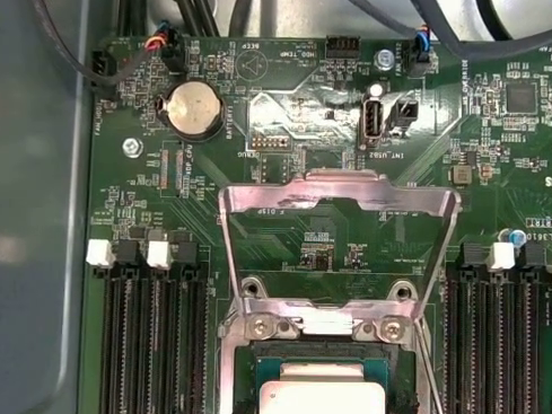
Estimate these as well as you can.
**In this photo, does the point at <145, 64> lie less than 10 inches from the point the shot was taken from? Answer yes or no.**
yes

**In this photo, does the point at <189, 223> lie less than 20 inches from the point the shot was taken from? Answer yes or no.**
yes

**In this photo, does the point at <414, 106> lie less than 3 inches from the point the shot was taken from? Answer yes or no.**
no

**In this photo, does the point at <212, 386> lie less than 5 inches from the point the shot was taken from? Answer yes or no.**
no

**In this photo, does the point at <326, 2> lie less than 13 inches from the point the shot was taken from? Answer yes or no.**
yes

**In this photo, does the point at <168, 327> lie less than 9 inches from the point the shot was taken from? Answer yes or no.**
yes

